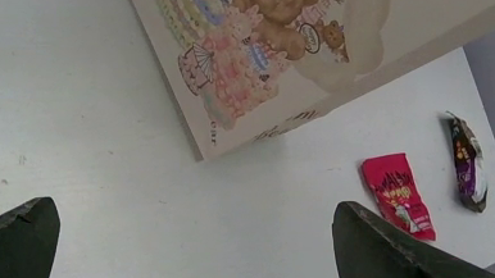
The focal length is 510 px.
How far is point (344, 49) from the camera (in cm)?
30.0
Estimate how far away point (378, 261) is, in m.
0.107
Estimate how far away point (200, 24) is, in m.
0.374
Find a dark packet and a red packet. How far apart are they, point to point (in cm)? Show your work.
Dark packet: at (472, 185), depth ≈ 61.0 cm
Red packet: at (387, 174), depth ≈ 55.2 cm
Difference across the image ≈ 12.5 cm
Depth difference = 61.0 − 55.2 = 5.8 cm
Straight-line distance = √(difference across the image² + depth difference²) = √(12.5² + 5.8²) = 13.8 cm
